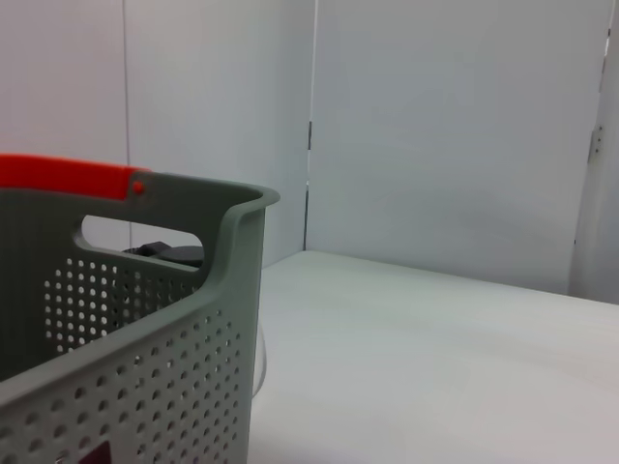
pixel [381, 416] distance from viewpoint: 18.3in
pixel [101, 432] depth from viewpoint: 9.0in
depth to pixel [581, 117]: 30.2in
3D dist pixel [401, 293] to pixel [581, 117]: 12.8in
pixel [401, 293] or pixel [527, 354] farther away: pixel [401, 293]
